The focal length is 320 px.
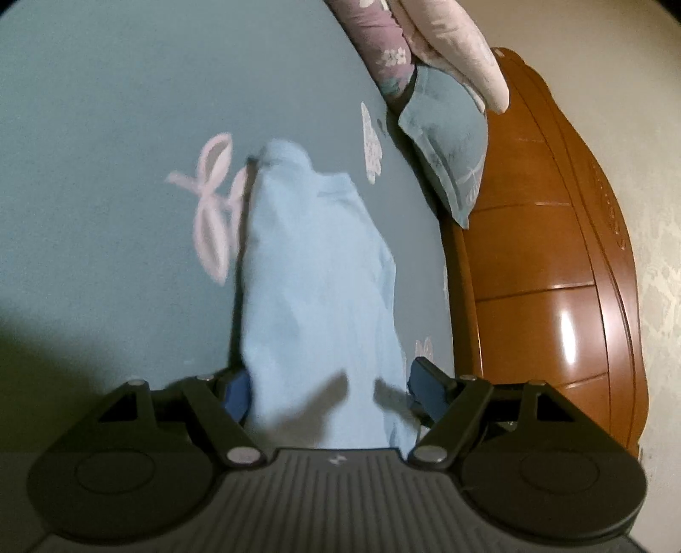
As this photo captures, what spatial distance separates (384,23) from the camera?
0.41 meters

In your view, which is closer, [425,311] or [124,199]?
[124,199]

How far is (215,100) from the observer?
0.14m

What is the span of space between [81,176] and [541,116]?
4.211 ft

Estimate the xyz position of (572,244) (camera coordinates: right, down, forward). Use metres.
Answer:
(0.680, -0.121, 0.722)

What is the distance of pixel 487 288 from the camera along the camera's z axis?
763mm

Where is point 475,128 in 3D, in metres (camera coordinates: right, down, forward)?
(0.312, -0.354, 0.597)

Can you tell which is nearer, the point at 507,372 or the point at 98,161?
the point at 98,161

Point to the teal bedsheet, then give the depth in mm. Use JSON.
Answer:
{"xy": [107, 128], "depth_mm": 83}

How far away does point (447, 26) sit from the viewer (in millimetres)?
422

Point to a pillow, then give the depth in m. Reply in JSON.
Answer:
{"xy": [447, 141], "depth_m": 0.554}

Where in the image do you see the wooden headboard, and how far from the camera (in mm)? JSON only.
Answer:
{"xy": [545, 238], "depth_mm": 744}

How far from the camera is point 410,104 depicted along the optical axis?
0.51m

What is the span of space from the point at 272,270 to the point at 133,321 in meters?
0.07

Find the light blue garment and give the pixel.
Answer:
[315, 272]

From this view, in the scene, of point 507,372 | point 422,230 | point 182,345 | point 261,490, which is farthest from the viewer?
point 507,372

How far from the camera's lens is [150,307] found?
0.10 meters

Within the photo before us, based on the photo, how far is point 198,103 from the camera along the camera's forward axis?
12.8 centimetres

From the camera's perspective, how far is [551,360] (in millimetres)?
660

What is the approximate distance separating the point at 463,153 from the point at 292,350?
0.62m

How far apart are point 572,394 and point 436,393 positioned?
813 millimetres
